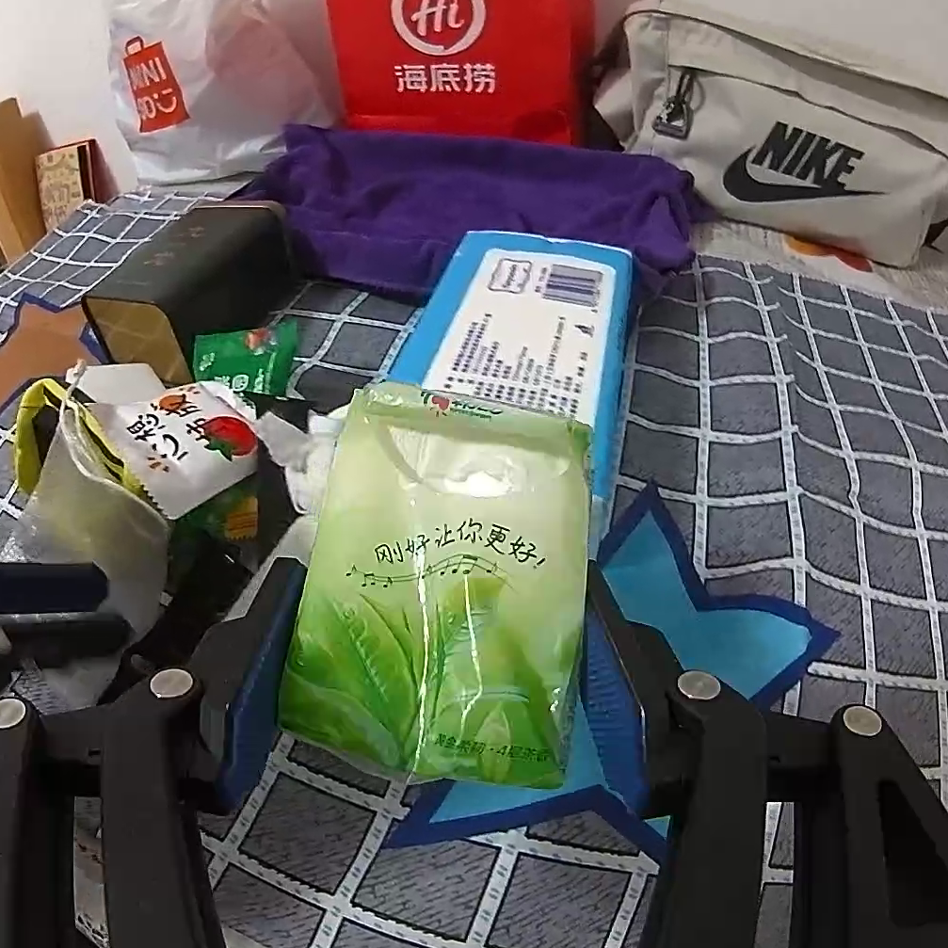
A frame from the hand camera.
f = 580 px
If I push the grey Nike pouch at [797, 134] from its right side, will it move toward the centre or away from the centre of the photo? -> Toward the centre.
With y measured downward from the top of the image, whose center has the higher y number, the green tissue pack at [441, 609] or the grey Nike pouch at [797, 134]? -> The green tissue pack.
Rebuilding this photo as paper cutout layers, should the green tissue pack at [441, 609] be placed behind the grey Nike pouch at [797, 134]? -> No.
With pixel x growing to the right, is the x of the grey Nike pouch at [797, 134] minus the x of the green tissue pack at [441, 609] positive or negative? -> Positive.
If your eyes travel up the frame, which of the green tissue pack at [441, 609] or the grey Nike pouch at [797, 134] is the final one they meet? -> The grey Nike pouch.
